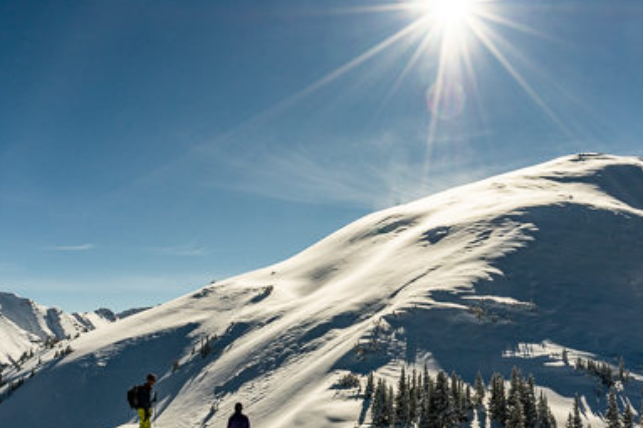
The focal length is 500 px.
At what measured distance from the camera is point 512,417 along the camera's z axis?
6736 cm

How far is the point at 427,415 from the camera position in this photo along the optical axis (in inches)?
2925

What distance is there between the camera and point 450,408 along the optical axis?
75.5 metres

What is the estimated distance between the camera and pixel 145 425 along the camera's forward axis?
63.2ft
